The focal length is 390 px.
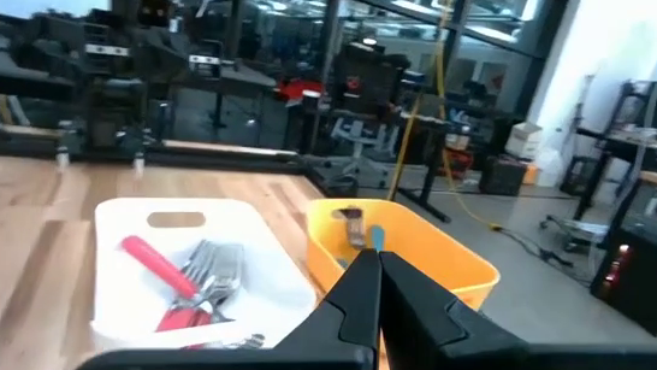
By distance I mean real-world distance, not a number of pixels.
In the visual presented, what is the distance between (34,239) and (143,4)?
1.065 feet

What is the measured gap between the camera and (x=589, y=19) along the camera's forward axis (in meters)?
4.73

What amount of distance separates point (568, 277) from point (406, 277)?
10.640ft

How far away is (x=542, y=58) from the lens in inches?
203.00

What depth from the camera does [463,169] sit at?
475.1 centimetres

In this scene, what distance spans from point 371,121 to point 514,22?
3.53 m

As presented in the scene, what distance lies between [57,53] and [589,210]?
457.9cm

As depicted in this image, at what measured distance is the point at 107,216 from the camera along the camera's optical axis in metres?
0.35

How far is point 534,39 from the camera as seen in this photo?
16.656 feet

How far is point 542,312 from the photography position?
2194 mm

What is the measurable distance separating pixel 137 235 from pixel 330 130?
3507mm

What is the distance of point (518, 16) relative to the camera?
495.0 centimetres

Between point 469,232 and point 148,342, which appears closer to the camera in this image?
point 148,342

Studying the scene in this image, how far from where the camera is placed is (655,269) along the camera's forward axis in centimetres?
223.0

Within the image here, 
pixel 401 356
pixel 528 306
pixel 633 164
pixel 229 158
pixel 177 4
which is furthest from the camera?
pixel 633 164

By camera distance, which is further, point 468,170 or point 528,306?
point 468,170

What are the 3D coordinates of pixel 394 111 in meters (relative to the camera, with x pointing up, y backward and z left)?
(0.503, -2.691, -0.454)

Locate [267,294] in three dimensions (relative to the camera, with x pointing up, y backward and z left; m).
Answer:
(-0.099, -0.351, 0.054)

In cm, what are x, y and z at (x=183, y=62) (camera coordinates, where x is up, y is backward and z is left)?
(15.2, -49.7, 18.0)

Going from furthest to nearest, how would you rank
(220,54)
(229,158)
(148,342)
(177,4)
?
1. (229,158)
2. (220,54)
3. (177,4)
4. (148,342)

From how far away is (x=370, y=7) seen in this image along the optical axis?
412.3cm

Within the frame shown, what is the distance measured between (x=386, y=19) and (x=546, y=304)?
3226 mm

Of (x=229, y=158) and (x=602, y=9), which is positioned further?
(x=602, y=9)
